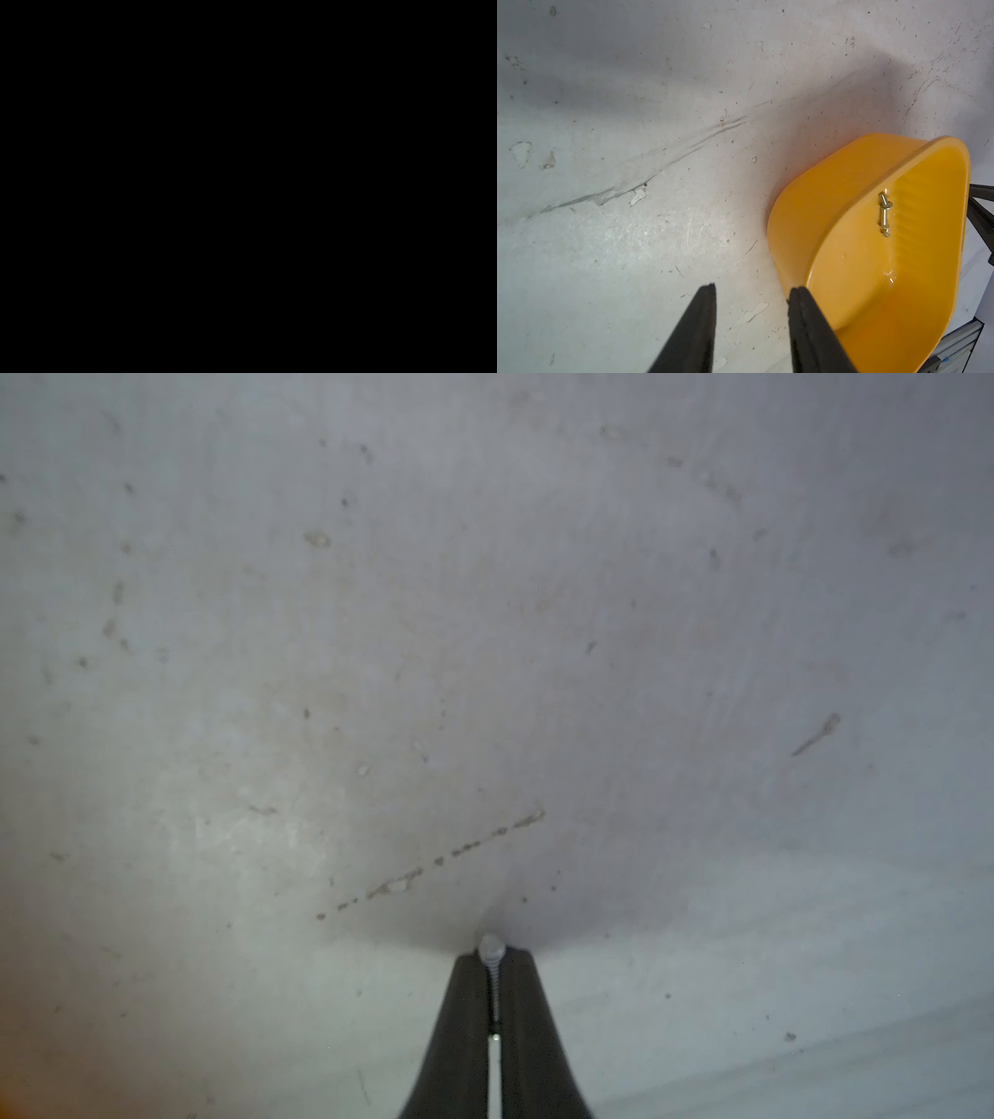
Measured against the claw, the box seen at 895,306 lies right.
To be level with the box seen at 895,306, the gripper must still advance 0.132 m.
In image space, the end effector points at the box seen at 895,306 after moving down.
